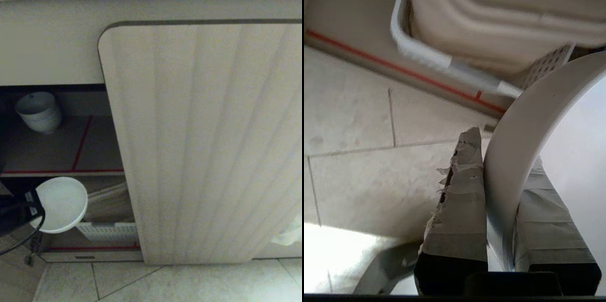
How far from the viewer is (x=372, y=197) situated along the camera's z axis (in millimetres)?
646

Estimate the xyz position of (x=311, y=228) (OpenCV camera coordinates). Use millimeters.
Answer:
(-321, 174, 621)

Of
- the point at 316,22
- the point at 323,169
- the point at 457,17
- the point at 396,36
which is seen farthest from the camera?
the point at 323,169

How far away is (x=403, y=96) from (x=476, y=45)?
304 millimetres

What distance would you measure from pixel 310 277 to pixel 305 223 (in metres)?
0.128

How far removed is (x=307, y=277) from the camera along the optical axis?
0.630 meters

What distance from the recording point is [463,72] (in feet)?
1.268

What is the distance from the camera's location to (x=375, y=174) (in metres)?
0.639

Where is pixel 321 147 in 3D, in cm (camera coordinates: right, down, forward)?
(-28.5, -0.7, 59.9)

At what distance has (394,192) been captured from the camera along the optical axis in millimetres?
658

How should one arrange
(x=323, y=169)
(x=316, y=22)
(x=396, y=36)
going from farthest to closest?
(x=323, y=169), (x=316, y=22), (x=396, y=36)

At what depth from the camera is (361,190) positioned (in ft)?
2.089

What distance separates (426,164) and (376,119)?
15.7 centimetres

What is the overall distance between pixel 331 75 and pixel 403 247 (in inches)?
16.36

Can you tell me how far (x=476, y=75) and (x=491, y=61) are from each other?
43 millimetres

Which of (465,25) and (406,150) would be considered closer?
(465,25)

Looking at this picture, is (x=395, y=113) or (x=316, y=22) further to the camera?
(x=395, y=113)

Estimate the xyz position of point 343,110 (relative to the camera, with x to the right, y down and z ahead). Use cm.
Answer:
(-23.8, -8.6, 59.9)

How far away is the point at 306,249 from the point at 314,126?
0.279 meters

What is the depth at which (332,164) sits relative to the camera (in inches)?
24.04

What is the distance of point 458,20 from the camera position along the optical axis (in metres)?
0.263

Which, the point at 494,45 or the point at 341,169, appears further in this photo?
the point at 341,169

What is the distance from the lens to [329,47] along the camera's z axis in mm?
509
